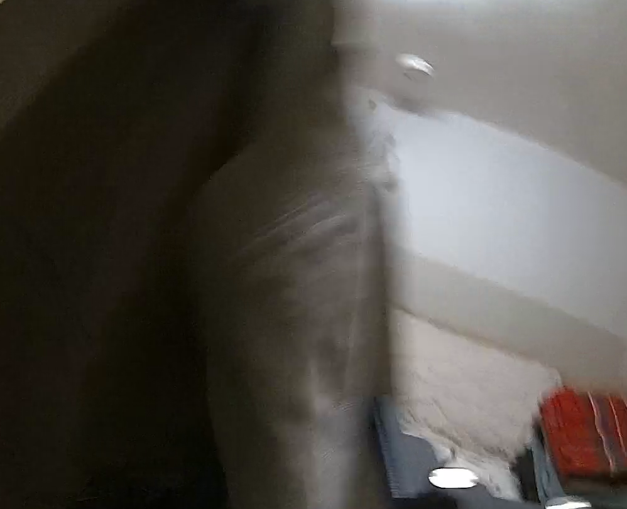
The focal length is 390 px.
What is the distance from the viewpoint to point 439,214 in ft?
4.41

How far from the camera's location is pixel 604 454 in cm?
42.7

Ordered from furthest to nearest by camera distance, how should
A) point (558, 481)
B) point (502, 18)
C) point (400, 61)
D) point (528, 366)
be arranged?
point (400, 61) → point (528, 366) → point (502, 18) → point (558, 481)

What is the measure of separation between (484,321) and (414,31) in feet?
3.32

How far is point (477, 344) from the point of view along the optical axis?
1.00 metres

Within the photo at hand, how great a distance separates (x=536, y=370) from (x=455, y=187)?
709 mm

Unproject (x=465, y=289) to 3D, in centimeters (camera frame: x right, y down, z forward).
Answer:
(54.6, 11.8, 131.3)

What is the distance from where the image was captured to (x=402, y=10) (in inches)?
35.89

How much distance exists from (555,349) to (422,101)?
3.496 ft

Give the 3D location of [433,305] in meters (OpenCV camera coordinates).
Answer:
(0.431, 0.179, 1.334)

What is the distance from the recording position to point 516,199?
4.214 feet

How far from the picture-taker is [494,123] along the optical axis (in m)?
1.31

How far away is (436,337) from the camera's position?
101.4cm

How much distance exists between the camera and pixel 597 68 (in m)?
0.76

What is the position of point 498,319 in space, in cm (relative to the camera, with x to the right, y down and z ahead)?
(67.1, 22.4, 127.9)

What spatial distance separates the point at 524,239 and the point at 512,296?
0.709 feet

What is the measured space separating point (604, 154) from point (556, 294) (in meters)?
0.58

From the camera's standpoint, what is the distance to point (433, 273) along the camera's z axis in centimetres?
134.0

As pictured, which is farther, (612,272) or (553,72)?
(612,272)

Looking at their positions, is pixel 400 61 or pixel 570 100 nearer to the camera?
pixel 570 100

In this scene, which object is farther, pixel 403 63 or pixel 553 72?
pixel 403 63

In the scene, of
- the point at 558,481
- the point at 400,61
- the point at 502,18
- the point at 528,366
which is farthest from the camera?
the point at 400,61

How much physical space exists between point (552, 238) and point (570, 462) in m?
1.02
